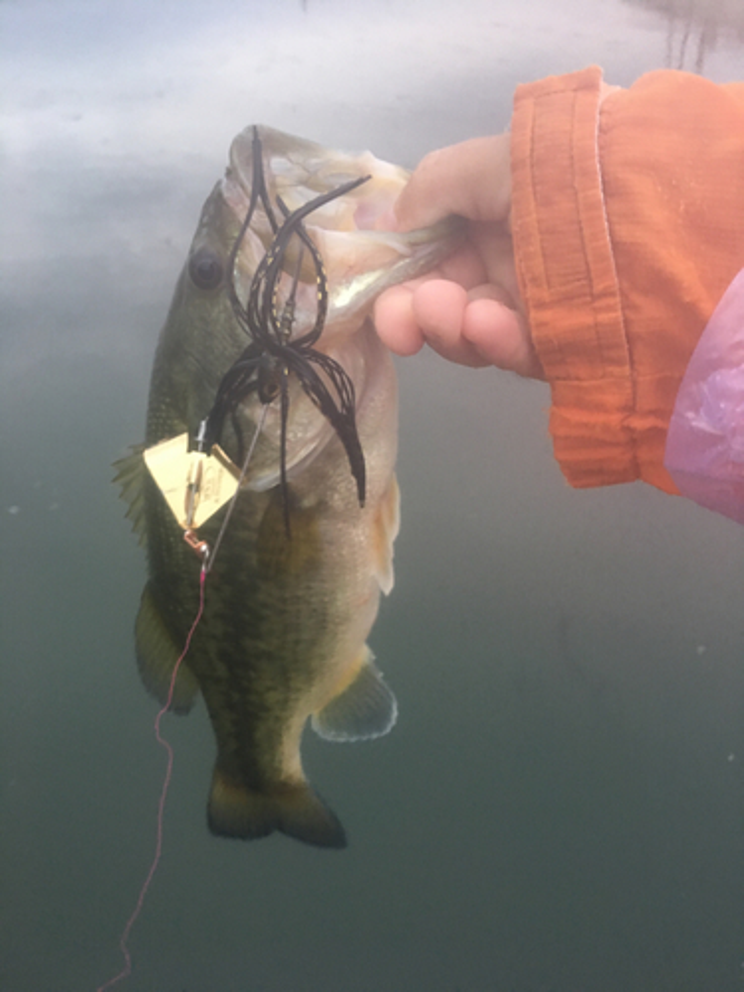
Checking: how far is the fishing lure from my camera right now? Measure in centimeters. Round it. ~21cm
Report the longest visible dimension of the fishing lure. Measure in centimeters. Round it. ~12cm
